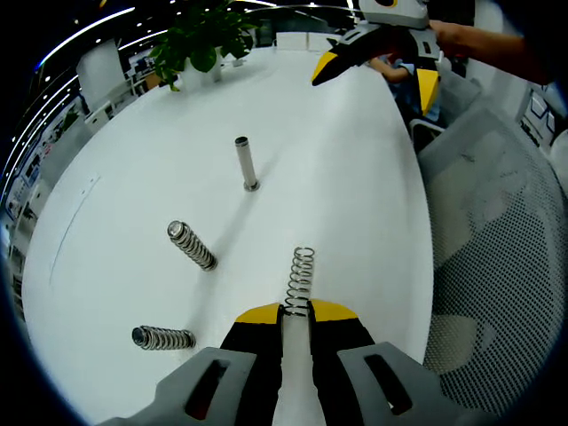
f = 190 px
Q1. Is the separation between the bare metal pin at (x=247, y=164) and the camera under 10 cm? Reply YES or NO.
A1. NO

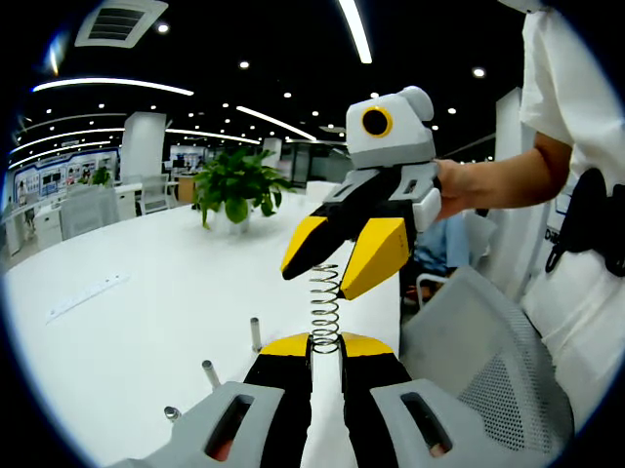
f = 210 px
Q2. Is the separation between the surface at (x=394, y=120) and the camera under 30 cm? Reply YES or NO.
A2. YES

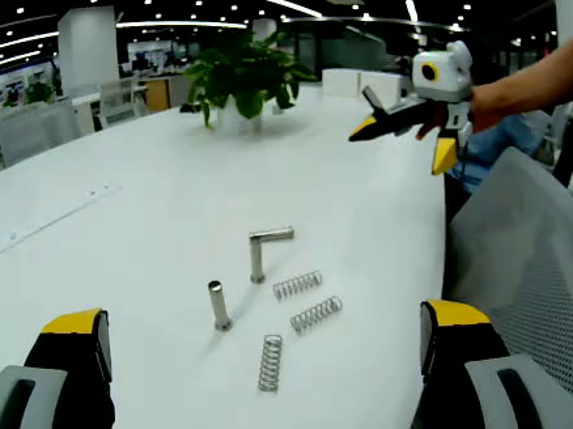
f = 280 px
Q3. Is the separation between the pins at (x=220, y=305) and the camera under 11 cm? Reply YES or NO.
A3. NO

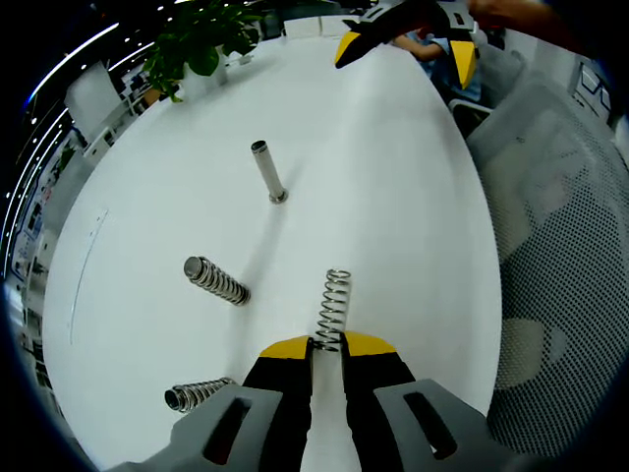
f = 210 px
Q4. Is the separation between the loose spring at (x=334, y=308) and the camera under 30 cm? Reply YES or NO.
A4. YES

